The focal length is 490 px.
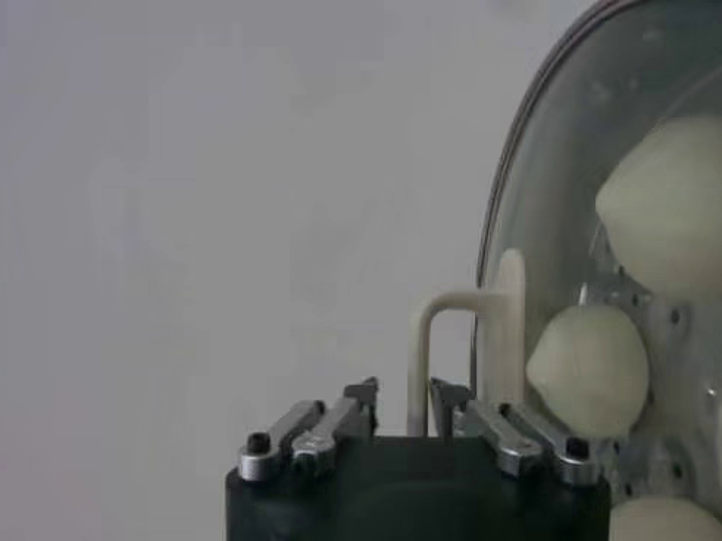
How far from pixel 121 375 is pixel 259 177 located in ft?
0.88

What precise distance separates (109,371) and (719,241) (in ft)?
1.88

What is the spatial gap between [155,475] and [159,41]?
477 millimetres

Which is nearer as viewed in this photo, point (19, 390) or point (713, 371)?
point (713, 371)

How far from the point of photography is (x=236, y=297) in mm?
540

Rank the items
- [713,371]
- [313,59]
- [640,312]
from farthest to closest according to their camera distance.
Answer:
1. [313,59]
2. [640,312]
3. [713,371]

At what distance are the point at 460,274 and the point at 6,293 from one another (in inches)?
19.95

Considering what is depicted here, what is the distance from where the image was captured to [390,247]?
533 millimetres

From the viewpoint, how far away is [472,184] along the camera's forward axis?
52.3cm

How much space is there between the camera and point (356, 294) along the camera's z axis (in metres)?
0.54

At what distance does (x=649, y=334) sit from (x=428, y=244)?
30.9 cm

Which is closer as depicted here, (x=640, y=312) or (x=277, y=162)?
(x=640, y=312)

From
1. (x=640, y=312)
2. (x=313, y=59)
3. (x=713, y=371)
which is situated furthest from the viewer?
(x=313, y=59)

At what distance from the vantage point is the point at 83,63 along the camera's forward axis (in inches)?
21.31

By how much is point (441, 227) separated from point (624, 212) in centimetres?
34.0

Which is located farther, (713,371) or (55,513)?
(55,513)

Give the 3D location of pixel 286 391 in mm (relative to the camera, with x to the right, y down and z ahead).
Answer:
(-82, 134, 541)

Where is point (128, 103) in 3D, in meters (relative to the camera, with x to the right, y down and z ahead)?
(-0.253, -0.182, 0.540)

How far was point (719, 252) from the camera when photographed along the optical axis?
0.17 metres

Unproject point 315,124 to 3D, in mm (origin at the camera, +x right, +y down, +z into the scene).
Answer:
(-49, -159, 529)

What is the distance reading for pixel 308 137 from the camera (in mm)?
530

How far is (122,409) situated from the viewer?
548 mm

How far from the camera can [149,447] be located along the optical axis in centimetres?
54.7
